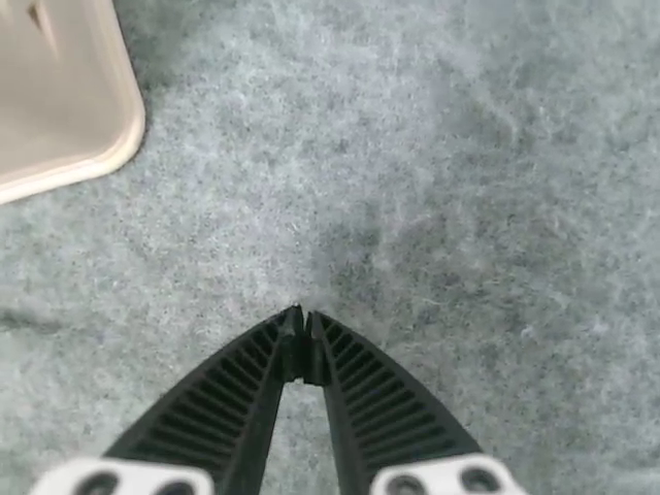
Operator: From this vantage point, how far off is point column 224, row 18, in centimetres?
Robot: Approximately 14.8 cm
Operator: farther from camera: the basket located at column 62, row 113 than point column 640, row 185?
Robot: No
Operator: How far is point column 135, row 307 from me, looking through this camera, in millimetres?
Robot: Approximately 148 mm
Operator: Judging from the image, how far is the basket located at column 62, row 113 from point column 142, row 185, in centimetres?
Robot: Approximately 3.6 cm
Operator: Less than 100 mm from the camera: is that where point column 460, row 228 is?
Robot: No
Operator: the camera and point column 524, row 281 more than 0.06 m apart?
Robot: Yes
